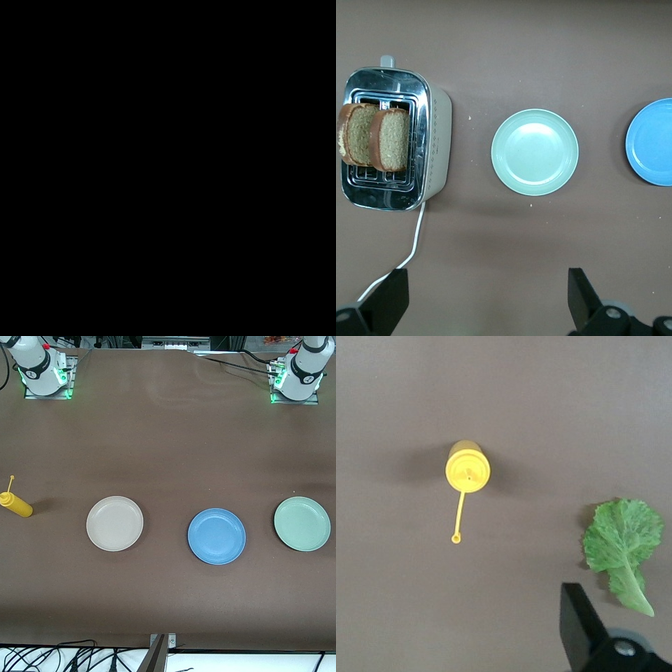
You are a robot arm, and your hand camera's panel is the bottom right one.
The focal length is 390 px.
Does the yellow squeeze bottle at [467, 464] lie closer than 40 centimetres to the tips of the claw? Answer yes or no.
Yes.
